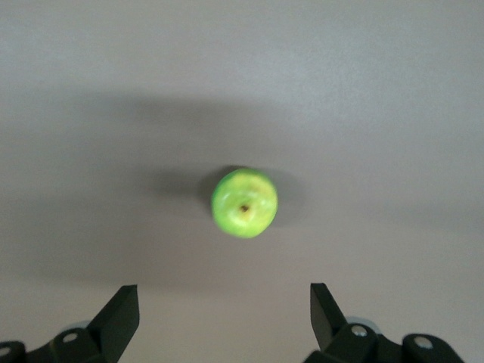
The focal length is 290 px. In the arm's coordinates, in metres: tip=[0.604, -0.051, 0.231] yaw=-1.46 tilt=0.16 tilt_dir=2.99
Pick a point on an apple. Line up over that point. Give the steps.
Apple: at (244, 197)
Spot straight below the gripper: (239, 194)
Gap right in the image ≈ 0.007 m
Gap up in the image ≈ -0.003 m
Image right, in the arm's axes = (cos(yaw), sin(yaw)) = (cos(-1.46), sin(-1.46)) = (0.111, -0.994)
Image up, in the arm's axes = (-sin(yaw), cos(yaw)) = (0.994, 0.111)
Move = gap right · image right + gap up · image up = 0.007 · (0.111, -0.994) + (-0.003) · (0.994, 0.111) = (-0.002, -0.007) m
Goal = tip + move = (0.604, -0.051) + (-0.002, -0.007) = (0.602, -0.058) m
Length of the move = √((-0.002)² + (-0.007)²) = 0.007 m
Already lined up (within 0.02 m)? 0.007 < 0.02, so yes
